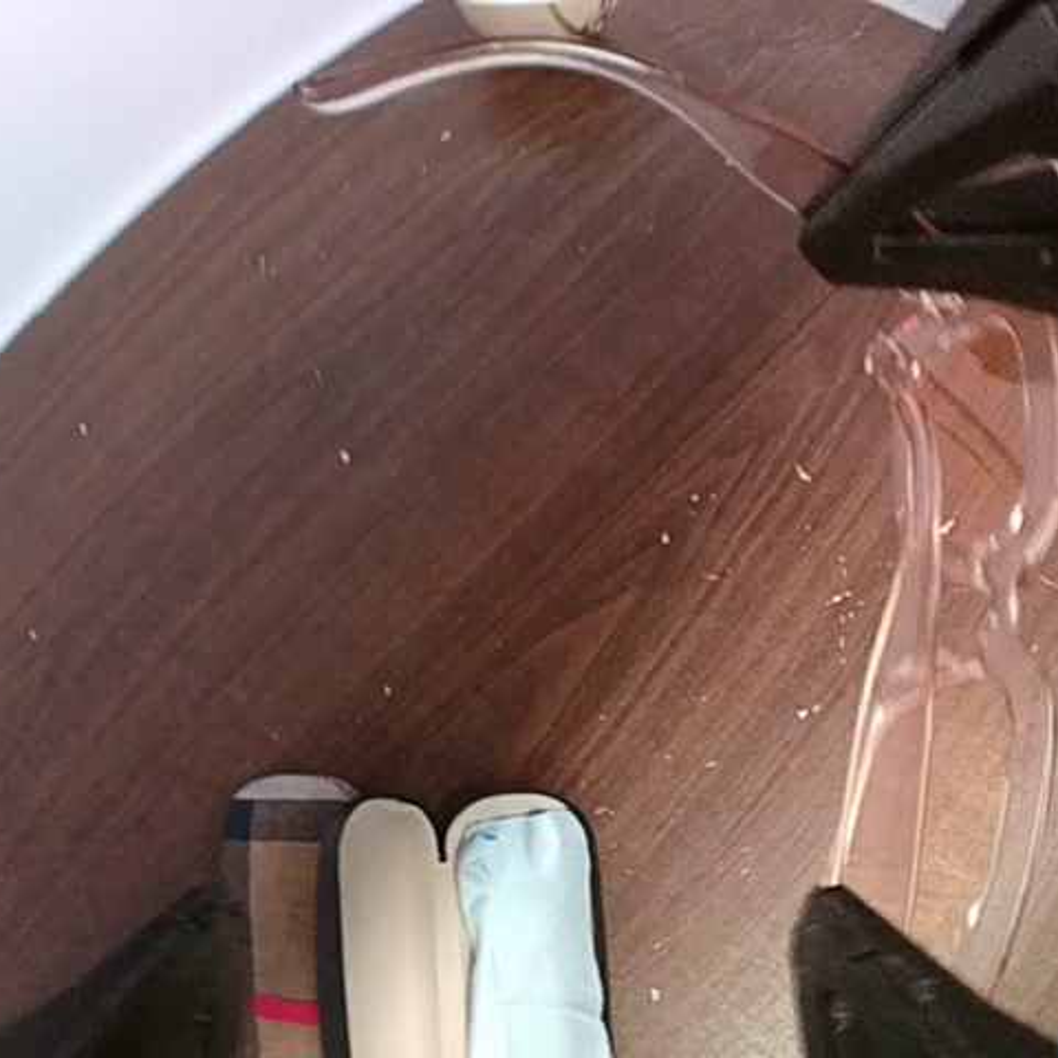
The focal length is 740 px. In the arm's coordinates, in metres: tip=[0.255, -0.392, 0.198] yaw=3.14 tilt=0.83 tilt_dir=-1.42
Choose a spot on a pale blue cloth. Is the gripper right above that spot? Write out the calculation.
Pale blue cloth: pixel (527, 946)
Where the gripper would land: (595, 879)
Error right in the image ≈ -0.026 m
Error up in the image ≈ -0.027 m
Image right, in the arm's axes = (cos(yaw), sin(yaw)) = (cos(3.14), sin(3.14)) = (-1.000, 0.002)
Image up, in the arm's axes = (-sin(yaw), cos(yaw)) = (-0.002, -1.000)
Move = error right × image right + error up × image up = -0.026 × (-1.000, 0.002) + (-0.027) × (-0.002, -1.000) = (0.026, 0.027) m
Target = tip + move = (0.255, -0.392) + (0.026, 0.027) = (0.281, -0.365) m
Length of the move = √(0.026² + 0.027²) = 0.037 m
Lined up (within 0.02 m)? 0.037 ≥ 0.02, so no
